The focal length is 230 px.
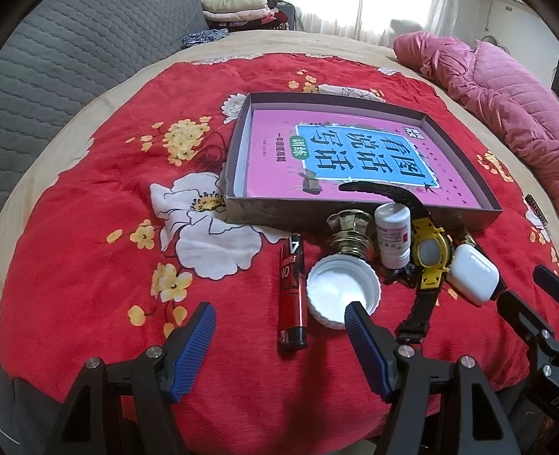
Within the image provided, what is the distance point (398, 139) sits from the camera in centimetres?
28.8

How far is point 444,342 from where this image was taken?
12.8 centimetres

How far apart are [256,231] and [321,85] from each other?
346 millimetres

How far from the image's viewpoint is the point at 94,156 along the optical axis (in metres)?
0.239

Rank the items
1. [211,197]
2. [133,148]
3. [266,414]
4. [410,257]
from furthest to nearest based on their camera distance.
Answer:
[133,148]
[211,197]
[410,257]
[266,414]

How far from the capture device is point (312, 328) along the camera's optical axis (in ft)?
0.461

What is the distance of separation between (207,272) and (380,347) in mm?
126

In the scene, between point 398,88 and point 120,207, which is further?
point 398,88

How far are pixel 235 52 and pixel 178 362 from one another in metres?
0.885

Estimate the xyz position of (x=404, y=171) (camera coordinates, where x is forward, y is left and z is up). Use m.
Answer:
(0.241, -0.150, 0.070)

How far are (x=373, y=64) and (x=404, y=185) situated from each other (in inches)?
29.59

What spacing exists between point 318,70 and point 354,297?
51.2 centimetres

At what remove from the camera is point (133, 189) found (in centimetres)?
21.2

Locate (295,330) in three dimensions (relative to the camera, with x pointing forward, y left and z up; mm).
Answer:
(128, -9, -61)

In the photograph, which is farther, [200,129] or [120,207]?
[200,129]

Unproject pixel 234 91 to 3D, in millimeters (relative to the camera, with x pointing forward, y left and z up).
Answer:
(351, 79, 242)

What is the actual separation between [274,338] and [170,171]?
212 mm

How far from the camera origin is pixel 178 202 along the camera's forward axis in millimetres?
190

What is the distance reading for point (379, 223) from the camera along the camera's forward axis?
0.155 meters

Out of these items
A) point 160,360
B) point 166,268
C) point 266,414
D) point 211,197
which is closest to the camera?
point 160,360

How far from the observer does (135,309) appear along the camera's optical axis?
14.3cm

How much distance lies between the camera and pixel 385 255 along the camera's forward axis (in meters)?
0.161

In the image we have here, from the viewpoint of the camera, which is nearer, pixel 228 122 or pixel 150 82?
pixel 228 122
